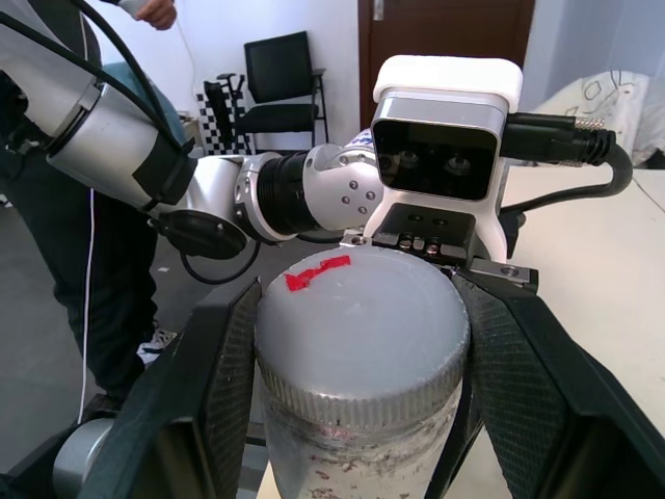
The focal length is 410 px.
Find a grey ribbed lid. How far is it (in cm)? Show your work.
Position in the image: (358, 326)
Edges: (256, 337), (469, 337)
Size in pixels = 469 - 256 = 213 px
Real size ≈ 4.5 cm
Distance from the camera = focal length * real size / size in pixels = 410 * 4.5 / 213 = 8.7 cm
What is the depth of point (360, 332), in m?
0.09
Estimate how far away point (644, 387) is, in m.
0.29
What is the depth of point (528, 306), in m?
0.07
